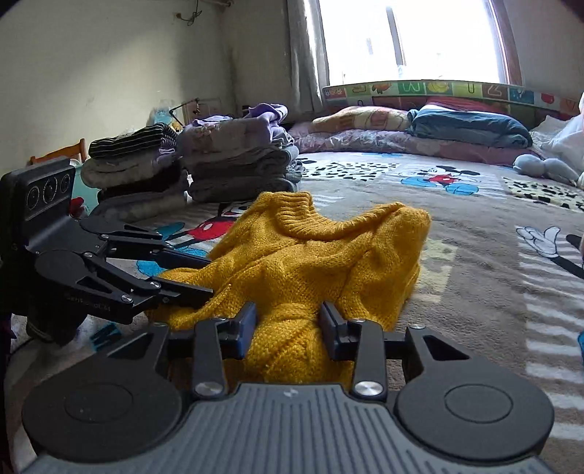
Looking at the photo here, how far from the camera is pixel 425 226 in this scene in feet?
0.55

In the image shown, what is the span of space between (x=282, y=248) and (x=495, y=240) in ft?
0.90

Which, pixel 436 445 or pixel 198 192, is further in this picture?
pixel 198 192

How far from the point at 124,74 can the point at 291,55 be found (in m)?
1.22

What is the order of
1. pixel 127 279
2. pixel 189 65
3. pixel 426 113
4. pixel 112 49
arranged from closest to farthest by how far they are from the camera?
pixel 127 279, pixel 426 113, pixel 112 49, pixel 189 65

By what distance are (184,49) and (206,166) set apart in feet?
6.46

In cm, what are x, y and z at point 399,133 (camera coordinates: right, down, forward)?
(50.1, -51.5, 109.3)

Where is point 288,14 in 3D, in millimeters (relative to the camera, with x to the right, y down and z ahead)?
(-4, -1634, 1394)

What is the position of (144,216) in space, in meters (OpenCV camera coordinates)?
(-0.332, -0.070, 0.560)

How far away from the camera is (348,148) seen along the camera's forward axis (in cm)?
123.1

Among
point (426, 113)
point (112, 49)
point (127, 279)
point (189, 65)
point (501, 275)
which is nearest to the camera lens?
point (127, 279)

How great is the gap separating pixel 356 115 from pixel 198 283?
1.35m

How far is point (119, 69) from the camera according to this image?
4.492 feet

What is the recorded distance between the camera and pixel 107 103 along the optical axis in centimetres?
139.5

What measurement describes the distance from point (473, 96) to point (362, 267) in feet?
5.22

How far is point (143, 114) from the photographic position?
5.334ft

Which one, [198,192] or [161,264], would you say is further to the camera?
[198,192]

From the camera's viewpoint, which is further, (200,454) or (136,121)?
(136,121)

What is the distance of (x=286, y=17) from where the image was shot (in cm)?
142.5

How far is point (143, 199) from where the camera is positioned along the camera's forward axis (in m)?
0.56

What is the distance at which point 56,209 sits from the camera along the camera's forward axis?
16.9 cm

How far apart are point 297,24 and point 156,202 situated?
1690mm

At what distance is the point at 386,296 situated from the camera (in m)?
0.15
